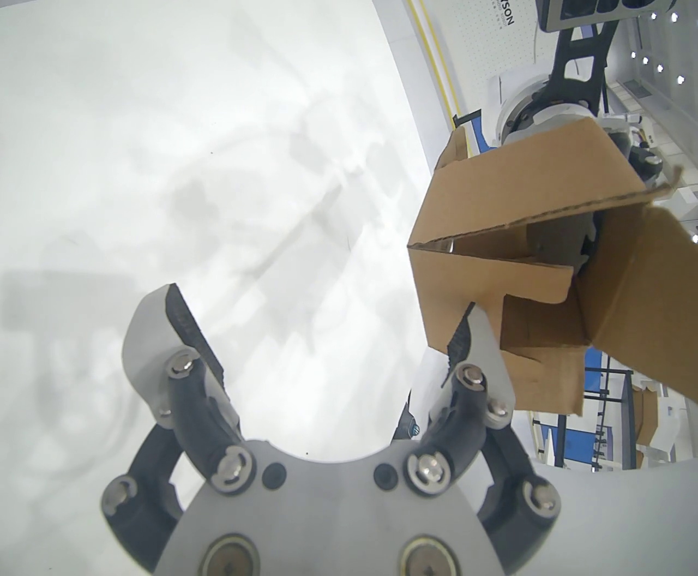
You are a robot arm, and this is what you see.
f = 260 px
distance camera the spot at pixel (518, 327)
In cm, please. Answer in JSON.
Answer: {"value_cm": 13.3}
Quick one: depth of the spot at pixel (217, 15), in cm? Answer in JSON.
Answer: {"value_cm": 21.8}
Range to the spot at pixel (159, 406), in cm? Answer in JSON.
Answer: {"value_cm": 7.4}
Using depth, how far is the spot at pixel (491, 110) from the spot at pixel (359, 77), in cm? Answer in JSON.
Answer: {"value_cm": 22.1}
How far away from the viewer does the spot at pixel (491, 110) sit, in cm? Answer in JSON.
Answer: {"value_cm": 25.7}
